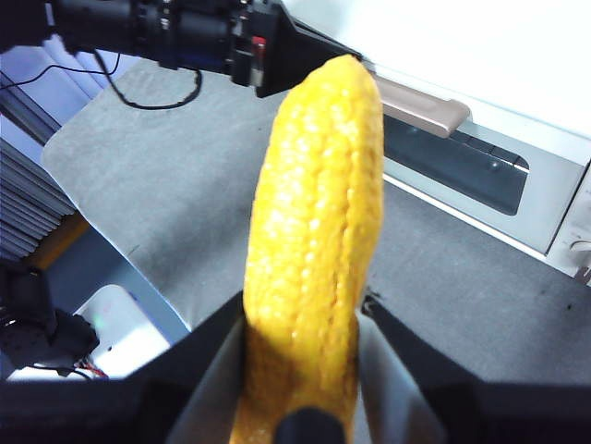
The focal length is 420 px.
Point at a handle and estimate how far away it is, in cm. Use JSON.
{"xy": [420, 106], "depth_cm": 29.8}
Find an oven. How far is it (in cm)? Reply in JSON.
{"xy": [517, 185], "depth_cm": 32.7}
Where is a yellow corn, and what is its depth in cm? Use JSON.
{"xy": [314, 231], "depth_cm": 10.0}
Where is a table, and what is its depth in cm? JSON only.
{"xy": [185, 157], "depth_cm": 61.5}
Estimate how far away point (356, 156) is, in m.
0.101
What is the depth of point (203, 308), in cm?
48.5
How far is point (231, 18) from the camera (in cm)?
31.4
